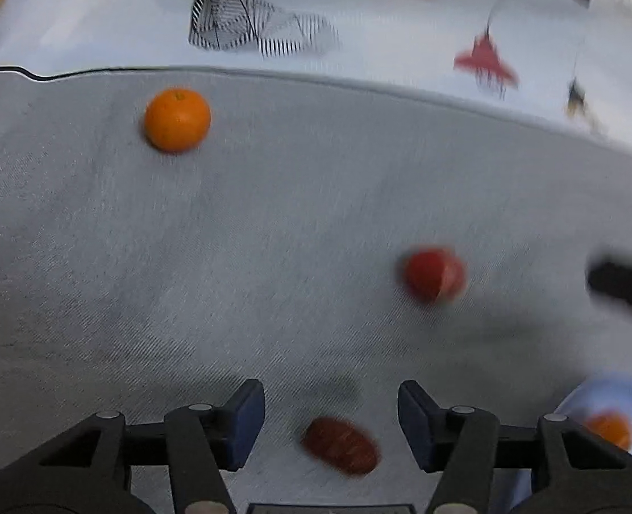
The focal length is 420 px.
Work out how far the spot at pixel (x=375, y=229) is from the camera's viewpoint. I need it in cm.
Around 23.9 centimetres

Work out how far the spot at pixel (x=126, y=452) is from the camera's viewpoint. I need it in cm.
Around 8.1 centimetres

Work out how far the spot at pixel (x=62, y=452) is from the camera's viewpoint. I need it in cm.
Around 7.1 centimetres

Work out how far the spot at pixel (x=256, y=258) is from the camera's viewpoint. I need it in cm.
Around 21.0 centimetres

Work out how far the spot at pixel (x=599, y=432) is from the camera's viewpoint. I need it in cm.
Around 17.9 centimetres

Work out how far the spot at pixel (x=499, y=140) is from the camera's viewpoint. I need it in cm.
Around 31.8 centimetres

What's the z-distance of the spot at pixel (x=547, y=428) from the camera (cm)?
Around 8.1 centimetres

